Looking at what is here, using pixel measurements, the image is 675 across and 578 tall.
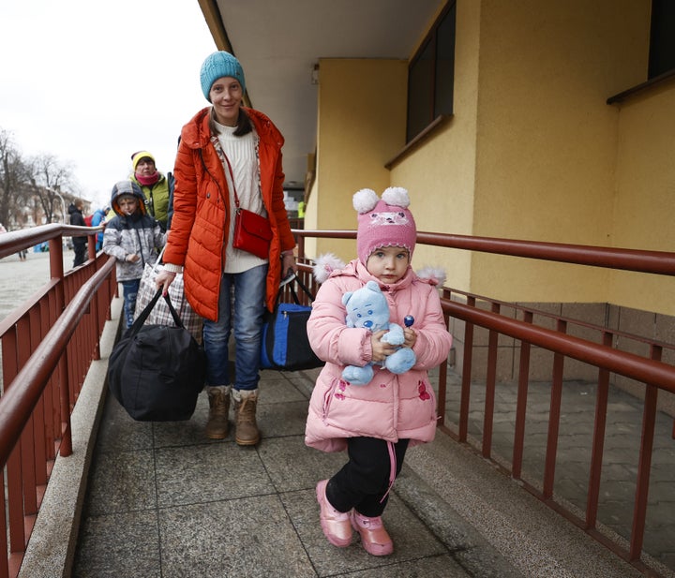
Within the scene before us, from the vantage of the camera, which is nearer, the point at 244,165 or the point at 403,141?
the point at 244,165

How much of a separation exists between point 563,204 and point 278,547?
4.06m

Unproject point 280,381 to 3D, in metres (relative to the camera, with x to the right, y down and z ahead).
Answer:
(-0.40, 0.66, 3.82)

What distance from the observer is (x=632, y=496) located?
321cm

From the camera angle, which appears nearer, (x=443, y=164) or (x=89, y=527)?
(x=89, y=527)

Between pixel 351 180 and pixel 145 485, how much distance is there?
6716 mm

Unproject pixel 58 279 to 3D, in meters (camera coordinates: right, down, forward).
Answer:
(-1.23, -0.04, 2.37)

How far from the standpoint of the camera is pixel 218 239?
2.48 meters

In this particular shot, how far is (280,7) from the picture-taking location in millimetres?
6473

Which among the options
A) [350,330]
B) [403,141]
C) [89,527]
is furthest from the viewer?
[403,141]

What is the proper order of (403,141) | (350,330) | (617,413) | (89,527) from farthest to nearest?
(403,141), (617,413), (89,527), (350,330)

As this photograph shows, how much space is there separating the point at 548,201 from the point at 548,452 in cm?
329

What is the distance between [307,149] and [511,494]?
1564 centimetres

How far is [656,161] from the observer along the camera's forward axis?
445cm

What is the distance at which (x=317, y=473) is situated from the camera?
250cm

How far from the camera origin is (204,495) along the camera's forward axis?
228 centimetres

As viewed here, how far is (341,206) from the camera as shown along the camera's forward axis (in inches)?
339

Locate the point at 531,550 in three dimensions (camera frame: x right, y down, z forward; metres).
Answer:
(0.67, 0.91, 1.88)

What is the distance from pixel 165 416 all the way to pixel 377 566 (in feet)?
3.83

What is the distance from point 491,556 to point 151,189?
168 inches

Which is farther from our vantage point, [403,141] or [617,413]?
[403,141]

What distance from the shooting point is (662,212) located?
4.41 m

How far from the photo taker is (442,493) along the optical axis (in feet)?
7.49
